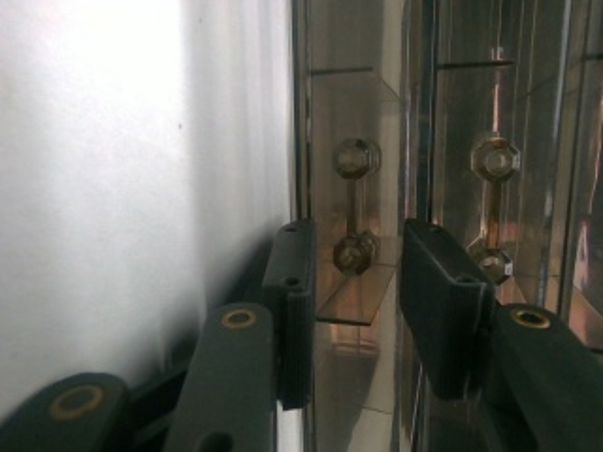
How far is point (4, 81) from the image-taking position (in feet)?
0.13

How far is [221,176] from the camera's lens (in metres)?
0.08

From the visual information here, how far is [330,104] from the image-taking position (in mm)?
108

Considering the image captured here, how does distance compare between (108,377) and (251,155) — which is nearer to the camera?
(108,377)

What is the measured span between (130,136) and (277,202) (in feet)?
0.16

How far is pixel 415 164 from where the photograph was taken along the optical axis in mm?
103

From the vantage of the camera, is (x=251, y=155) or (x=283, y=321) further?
(x=251, y=155)

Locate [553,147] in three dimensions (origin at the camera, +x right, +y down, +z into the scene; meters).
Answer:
(0.059, -0.018, 0.093)

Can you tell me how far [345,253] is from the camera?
0.10m

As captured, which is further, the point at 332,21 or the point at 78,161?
the point at 332,21

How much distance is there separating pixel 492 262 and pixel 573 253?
0.90 inches

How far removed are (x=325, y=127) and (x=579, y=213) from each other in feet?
0.21

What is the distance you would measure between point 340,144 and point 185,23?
0.05 m

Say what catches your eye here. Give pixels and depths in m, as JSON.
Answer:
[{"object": "drawer handle", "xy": [353, 208], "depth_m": 0.099}]

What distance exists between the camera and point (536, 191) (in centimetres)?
9.6

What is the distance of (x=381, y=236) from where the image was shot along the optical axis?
98 millimetres

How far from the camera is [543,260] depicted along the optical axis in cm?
9.7

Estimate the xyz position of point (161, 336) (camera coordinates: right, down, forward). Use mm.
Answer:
(-22, 18, 66)
